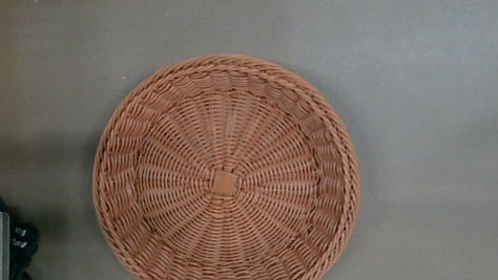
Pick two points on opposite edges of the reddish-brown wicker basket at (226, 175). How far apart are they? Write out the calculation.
Actual size ≈ 28.8 cm
Opposite edges: (94, 184), (358, 184)
Size in the image = 358 − 94 = 264 px
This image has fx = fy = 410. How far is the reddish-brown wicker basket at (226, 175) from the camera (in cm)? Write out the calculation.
Depth = focal length × actual size ÷ size in the image = 410 × 28.8 ÷ 264 = 44.7 cm
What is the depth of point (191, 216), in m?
0.49
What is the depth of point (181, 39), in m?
0.47
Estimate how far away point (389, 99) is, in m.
0.47
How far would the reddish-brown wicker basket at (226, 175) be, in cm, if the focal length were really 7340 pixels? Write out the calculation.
Depth = focal length × actual size ÷ size in the image = 7340 × 28.8 ÷ 264 = 800.7 cm
